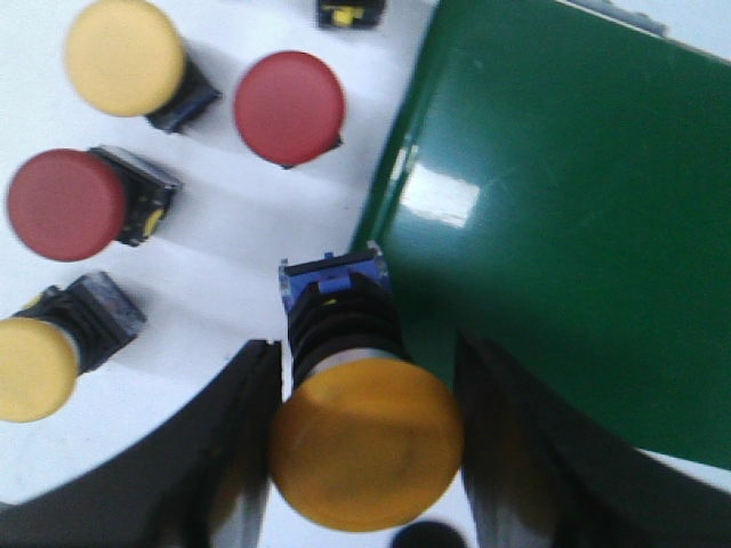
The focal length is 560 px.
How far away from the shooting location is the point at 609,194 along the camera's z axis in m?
0.208

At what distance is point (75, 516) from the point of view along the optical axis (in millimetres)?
60

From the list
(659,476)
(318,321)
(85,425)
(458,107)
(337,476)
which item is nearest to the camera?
(659,476)

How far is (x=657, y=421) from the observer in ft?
0.738

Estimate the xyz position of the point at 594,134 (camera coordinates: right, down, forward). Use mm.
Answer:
(82, -41, 204)

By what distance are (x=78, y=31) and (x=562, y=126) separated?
0.545 ft

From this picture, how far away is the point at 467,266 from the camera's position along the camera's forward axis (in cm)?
20.8

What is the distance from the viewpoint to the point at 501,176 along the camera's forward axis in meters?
0.204

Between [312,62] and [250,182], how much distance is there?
0.091m

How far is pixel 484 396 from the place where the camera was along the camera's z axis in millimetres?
105

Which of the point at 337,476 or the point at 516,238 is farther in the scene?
the point at 516,238

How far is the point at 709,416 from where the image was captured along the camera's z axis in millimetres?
226

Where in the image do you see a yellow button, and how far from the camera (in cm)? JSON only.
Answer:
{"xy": [363, 458], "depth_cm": 10.4}

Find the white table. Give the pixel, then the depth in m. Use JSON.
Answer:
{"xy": [275, 240], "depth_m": 0.271}

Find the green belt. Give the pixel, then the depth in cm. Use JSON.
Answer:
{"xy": [571, 228], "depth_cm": 20.9}

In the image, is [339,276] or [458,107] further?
[458,107]

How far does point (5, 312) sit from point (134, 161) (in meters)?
0.102

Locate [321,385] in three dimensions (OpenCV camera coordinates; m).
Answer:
(-0.008, 0.025, 0.103)

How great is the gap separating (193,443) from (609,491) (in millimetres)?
53

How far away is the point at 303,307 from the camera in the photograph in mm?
145
